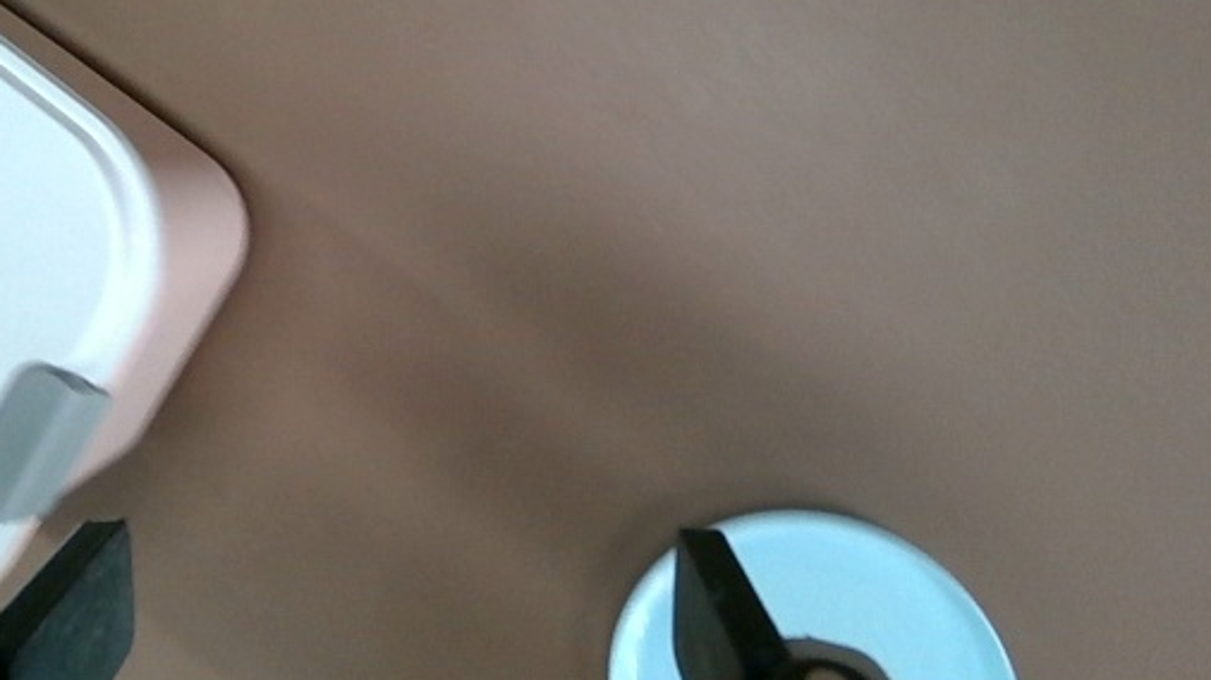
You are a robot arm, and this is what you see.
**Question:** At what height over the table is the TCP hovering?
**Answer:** 30.7 cm.

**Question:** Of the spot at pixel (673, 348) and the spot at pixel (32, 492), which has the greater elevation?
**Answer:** The spot at pixel (32, 492).

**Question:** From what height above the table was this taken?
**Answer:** 45.9 cm.

